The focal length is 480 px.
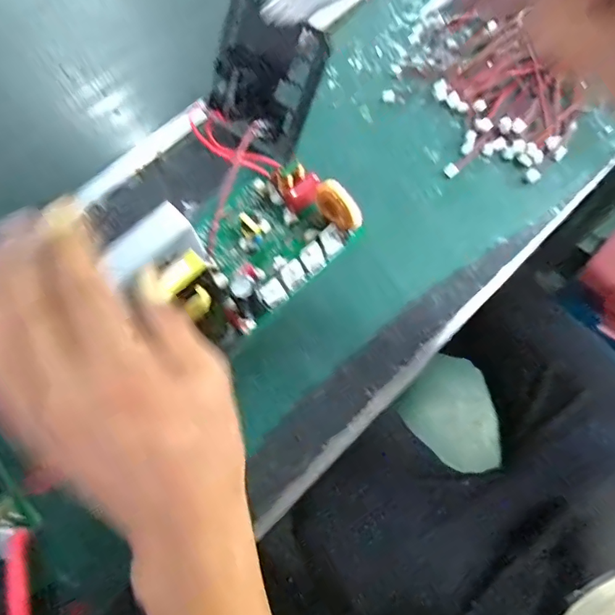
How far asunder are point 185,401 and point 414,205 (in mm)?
249

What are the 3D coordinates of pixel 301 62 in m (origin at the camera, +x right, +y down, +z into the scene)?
(-0.004, -0.180, 0.349)

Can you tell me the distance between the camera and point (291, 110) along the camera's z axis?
1.214ft

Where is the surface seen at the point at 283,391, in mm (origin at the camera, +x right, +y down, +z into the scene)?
(-17, 58, 328)

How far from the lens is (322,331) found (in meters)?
0.339

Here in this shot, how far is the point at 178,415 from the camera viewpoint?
0.658 ft

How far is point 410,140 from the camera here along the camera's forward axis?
39.6 cm

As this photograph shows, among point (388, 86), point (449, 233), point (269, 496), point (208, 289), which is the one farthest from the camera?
point (388, 86)

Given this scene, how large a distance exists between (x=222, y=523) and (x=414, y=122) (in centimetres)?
34.2

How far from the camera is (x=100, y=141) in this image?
1332 millimetres

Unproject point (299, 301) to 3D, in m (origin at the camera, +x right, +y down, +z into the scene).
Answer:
(-0.006, -0.005, 0.344)

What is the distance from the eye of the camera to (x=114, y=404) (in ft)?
0.615

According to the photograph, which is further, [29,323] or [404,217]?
[404,217]

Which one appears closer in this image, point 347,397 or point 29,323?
point 29,323

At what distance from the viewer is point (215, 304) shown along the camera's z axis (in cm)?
33.5

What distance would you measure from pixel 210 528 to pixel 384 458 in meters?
0.295

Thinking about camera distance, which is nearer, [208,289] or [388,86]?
[208,289]

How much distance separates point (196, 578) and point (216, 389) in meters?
0.080

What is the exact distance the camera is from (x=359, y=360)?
333 mm

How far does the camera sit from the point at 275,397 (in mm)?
326

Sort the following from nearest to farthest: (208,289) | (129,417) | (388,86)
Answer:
(129,417) → (208,289) → (388,86)

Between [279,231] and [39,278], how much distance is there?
196 millimetres

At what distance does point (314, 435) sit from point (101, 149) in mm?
1272
